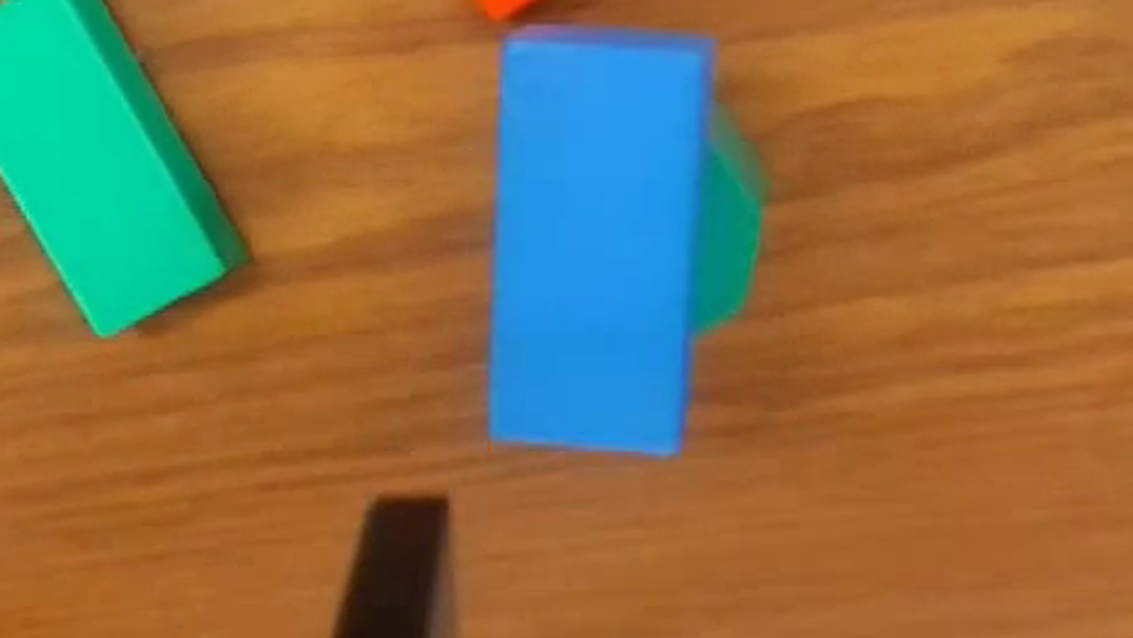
the green block located at (44, 78) tip-to-tip length: 6.0 cm
measured depth of the green block located at (44, 78): 31.3 cm
object width the green block located at (44, 78): 3.1 cm
